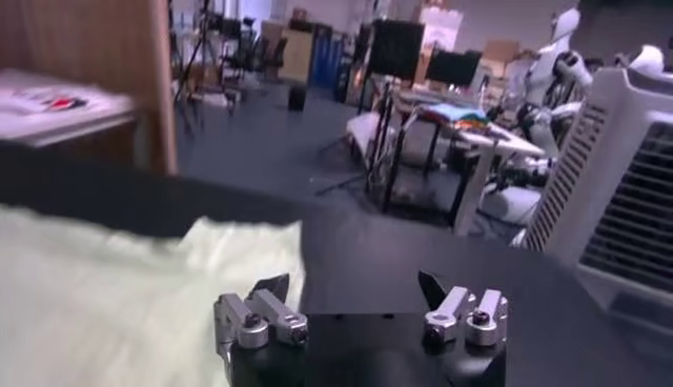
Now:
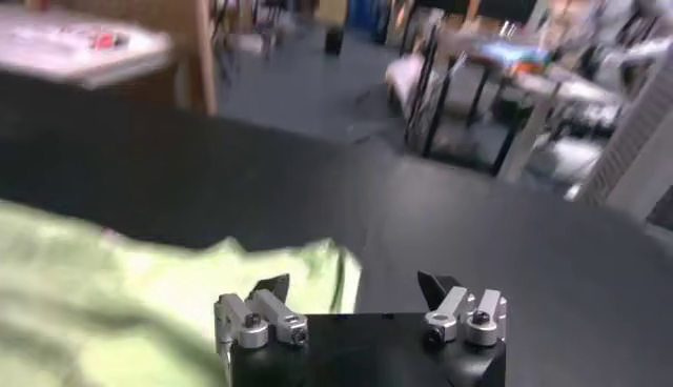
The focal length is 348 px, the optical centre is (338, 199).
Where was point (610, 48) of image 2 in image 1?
[539, 109]
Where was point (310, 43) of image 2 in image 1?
[274, 101]
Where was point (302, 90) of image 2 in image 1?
[263, 146]
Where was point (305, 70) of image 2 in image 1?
[267, 126]
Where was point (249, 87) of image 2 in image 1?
[210, 143]
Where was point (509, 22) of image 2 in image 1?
[454, 85]
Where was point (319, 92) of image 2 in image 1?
[280, 146]
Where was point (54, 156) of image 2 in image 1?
out of view
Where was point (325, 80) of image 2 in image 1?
[287, 135]
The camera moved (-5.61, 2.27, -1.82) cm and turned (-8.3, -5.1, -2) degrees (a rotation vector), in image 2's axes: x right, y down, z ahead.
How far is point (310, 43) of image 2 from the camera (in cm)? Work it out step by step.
In image 1: (274, 101)
Lens distortion: small
Corrected for the turn = (274, 101) rotated by (8.3, 5.1, 2) degrees = (308, 44)
Shift in x = 308 − 310 = -2 px, too small to triangulate
Estimated depth ≈ 527.8 cm
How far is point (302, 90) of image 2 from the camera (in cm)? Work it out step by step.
In image 1: (263, 146)
Lens distortion: small
Corrected for the turn = (263, 146) rotated by (8.3, 5.1, 2) degrees = (296, 92)
Shift in x = 296 − 302 = -6 px, too small to triangulate
Estimated depth ≈ 340.2 cm
